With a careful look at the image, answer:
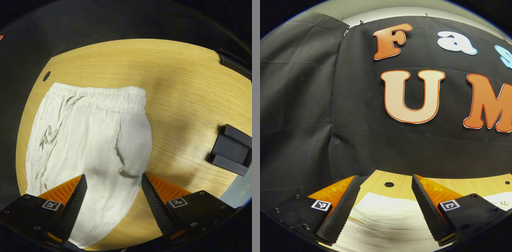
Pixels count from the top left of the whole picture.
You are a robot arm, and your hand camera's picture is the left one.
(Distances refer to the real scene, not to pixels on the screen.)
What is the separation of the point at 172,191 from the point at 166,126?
9.5cm

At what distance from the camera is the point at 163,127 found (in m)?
0.148

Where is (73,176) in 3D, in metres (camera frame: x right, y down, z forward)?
(-0.097, 0.110, 0.177)

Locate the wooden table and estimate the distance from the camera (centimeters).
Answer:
(187, 87), 14.2 centimeters

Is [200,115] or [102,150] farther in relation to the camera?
[102,150]

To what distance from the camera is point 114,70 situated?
20.3 centimetres

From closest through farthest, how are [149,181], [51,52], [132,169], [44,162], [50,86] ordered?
[149,181]
[132,169]
[44,162]
[50,86]
[51,52]

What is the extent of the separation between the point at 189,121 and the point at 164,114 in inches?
1.45

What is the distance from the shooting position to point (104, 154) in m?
0.161

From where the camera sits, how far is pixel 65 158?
0.634 feet

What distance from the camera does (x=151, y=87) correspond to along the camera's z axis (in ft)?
0.542

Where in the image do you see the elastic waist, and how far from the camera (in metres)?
(99, 95), 0.193 metres

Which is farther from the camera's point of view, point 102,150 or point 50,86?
point 50,86

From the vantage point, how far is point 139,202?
13.3 cm

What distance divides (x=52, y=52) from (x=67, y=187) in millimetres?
735

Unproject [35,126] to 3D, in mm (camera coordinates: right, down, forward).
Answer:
(-293, -3, 280)

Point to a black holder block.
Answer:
(232, 150)

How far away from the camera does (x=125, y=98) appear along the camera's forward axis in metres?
0.170

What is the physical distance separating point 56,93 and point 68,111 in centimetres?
11.5

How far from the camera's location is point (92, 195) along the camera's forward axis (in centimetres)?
15.2
